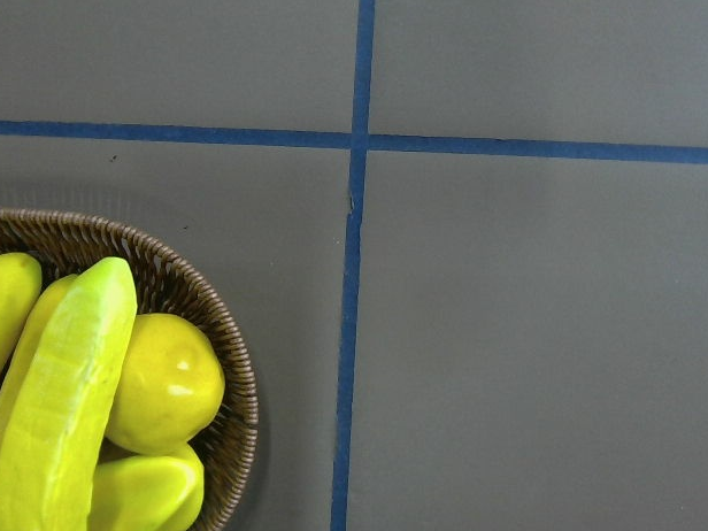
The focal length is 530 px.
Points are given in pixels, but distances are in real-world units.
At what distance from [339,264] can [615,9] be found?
0.231 m

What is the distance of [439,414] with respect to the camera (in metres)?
0.342

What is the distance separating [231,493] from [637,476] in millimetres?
252

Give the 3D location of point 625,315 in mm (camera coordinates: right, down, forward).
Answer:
(170, 31, 333)

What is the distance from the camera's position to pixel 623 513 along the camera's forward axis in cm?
33.9

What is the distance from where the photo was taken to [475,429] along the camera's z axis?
34.1cm

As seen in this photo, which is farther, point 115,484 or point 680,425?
point 680,425

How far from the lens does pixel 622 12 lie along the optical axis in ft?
1.063

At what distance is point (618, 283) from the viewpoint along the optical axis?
332 mm

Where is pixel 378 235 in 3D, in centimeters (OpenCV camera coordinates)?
(1.6, -1.9, 33.8)

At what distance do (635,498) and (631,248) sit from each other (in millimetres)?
159

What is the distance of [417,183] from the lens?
13.20 inches

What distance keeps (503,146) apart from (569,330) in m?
0.123

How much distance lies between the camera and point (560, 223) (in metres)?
0.332

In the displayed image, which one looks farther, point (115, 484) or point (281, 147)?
point (281, 147)

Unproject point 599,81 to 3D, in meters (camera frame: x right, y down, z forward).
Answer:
(0.151, -0.114, 0.327)

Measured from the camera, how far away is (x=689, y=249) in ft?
1.080

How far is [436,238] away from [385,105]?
0.294 feet

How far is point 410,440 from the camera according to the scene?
1.127 feet

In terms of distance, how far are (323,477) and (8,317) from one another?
209mm

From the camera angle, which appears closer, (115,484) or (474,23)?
(115,484)
